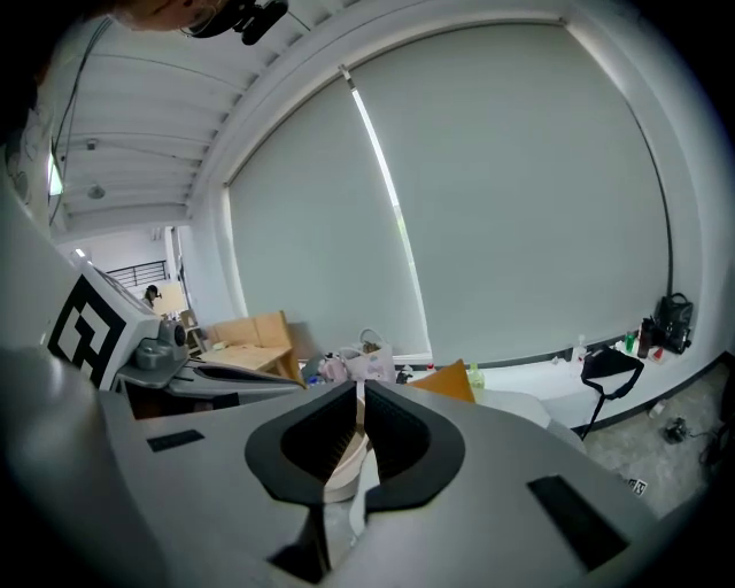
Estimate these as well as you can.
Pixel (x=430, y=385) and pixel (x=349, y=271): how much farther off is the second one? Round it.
53 cm.
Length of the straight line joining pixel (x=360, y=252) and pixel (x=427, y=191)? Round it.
50 cm.
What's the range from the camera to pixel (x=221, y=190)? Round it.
149 cm.
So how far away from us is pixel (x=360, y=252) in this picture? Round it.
102 cm.
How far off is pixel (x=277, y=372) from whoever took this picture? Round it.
115 cm.
